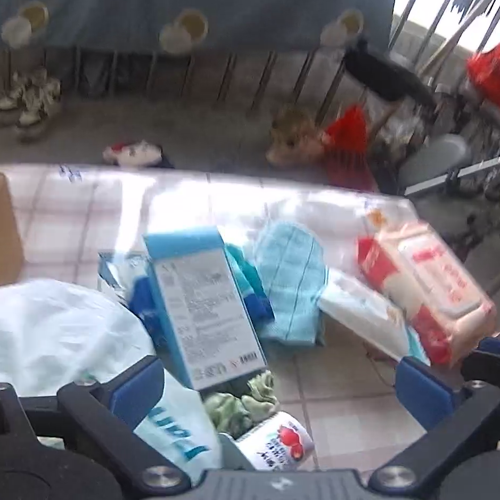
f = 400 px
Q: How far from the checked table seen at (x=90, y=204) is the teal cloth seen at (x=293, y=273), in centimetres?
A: I'd say 24.8 cm.
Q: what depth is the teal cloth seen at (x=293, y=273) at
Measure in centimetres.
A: The teal cloth seen at (x=293, y=273) sits about 40.9 cm away.
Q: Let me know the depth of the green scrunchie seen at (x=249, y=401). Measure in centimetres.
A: About 29.4 cm.
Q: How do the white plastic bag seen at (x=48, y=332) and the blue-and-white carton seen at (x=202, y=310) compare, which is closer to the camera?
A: The white plastic bag is nearer the lens.
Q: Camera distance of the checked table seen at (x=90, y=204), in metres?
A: 0.424 m from the camera.
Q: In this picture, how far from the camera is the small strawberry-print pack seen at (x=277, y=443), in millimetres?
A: Approximately 266 mm.
